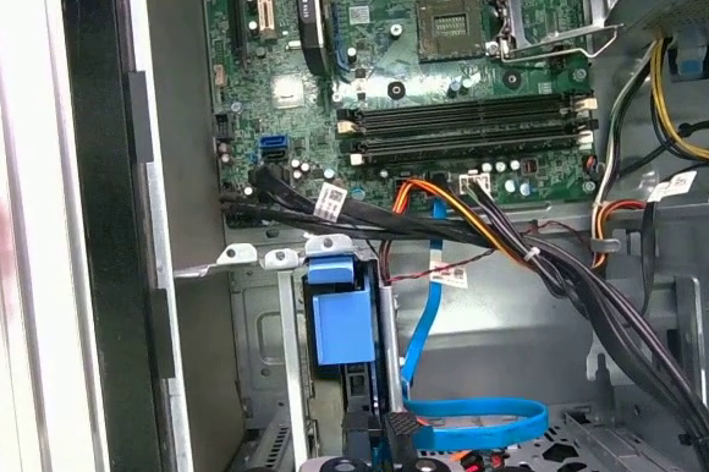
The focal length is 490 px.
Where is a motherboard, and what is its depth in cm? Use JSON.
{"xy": [368, 72], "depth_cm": 31.5}
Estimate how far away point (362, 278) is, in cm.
18.8
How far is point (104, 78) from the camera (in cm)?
16.2
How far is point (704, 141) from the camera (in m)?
0.317
